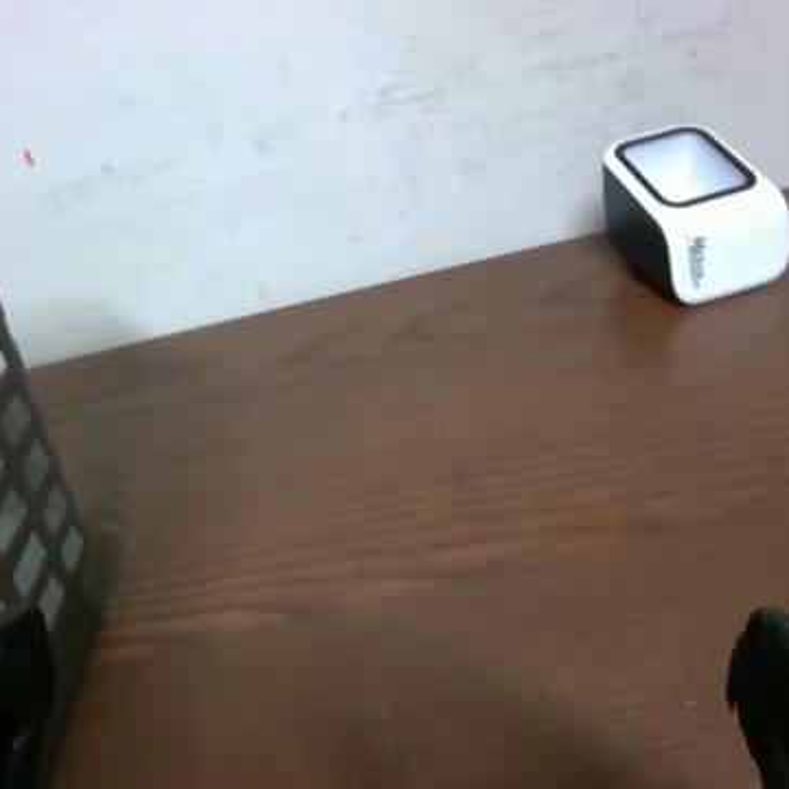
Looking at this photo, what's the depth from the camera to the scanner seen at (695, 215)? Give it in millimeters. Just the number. 451
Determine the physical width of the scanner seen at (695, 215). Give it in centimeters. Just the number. 11.4
